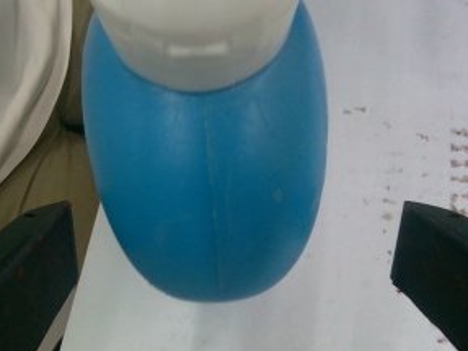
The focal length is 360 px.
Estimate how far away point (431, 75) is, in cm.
25.1
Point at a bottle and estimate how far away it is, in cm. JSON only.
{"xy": [206, 110], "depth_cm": 5.8}
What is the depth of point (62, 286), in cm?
8.7
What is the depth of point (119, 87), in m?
0.06
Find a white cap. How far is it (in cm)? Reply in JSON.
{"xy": [194, 44], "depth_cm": 4.7}
